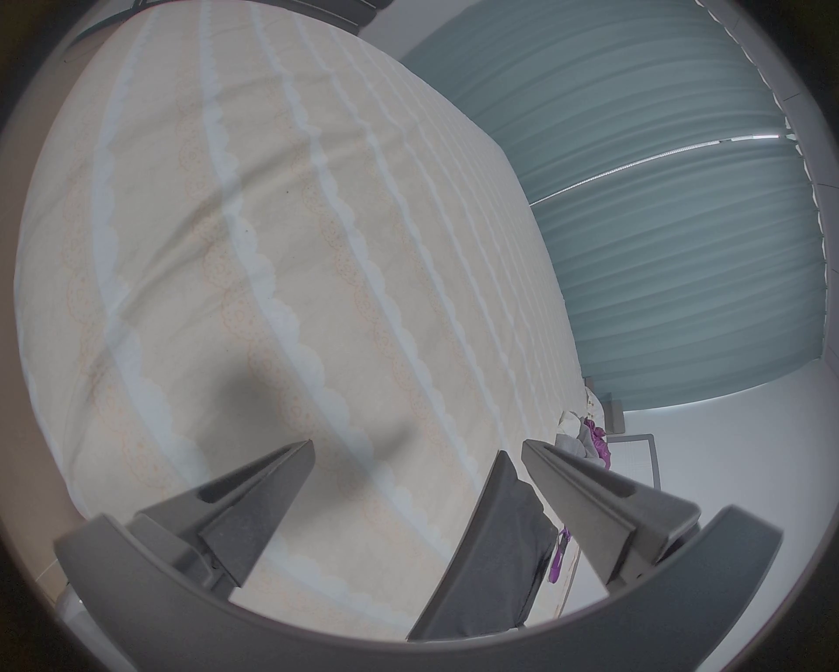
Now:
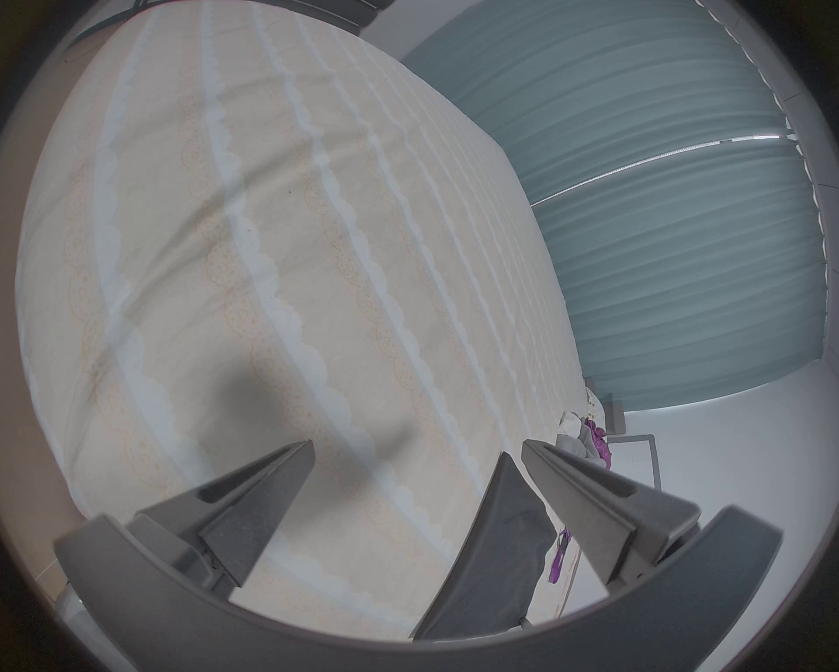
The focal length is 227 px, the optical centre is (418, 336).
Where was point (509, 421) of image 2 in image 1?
[508, 422]
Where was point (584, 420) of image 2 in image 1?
[583, 420]
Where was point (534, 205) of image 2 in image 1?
[532, 205]
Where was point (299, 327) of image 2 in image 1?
[296, 328]
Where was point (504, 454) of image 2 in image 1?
[502, 453]
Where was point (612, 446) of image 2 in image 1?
[612, 446]
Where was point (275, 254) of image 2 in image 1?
[273, 255]
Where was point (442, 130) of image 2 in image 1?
[441, 130]
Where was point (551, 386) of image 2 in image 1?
[550, 386]
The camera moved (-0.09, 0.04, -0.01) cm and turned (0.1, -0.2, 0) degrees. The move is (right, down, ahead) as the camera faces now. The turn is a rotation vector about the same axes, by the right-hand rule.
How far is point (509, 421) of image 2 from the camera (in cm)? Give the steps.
Match in image 1: (508, 422)
Lens distortion: small
Corrected for the turn = (508, 422) rotated by (-0.1, 0.2, 0) degrees = (509, 423)
Parallax in y = 423 - 421 = 2 px, too small to triangulate
Depth by eye: about 28.6 cm
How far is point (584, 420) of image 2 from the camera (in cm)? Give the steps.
Match in image 1: (583, 420)
Lens distortion: too large to triangulate
Depth by eye: about 57.7 cm
